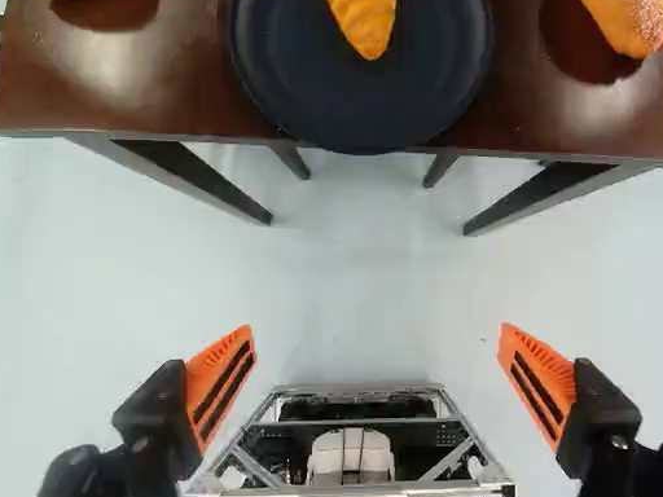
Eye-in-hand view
Looking at this photo, would you say pixel [27, 215] is nearer to the camera than the round dark plate @ [448, 70]?
no

How far does pixel [657, 335] lie from the point of view of this shot? In millimetres, please.
884 mm

I'd like the distance from the camera to the croissant @ [361, 0]. In millimetres, please.
290 mm

camera to pixel [531, 78] distance pls
In millimetres, please.
309 mm

Which is further off, the table @ [119, 91] or pixel [292, 206]?
pixel [292, 206]

Judging from the image, how far is pixel [531, 78] from the croissant @ [361, 0]? In millimetres, please.
186 mm

